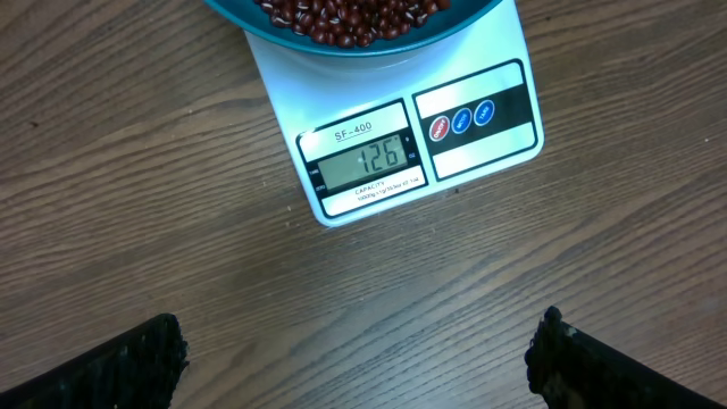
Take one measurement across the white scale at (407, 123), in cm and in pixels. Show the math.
Real span ≈ 15.3 cm
Opposite edges: (283, 132), (530, 62)
Span in the image = sqrt((530 - 283)^2 + (132 - 62)^2) = 257 px
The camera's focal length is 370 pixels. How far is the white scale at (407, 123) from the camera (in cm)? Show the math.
Depth = focal length * real span / span in the image = 370 * 15.3 / 257 = 22.0 cm
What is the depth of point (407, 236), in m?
0.253
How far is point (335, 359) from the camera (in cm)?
26.5
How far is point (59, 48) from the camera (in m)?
0.227
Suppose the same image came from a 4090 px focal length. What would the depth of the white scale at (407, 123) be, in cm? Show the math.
Depth = focal length * real span / span in the image = 4090 * 15.3 / 257 = 243.5 cm
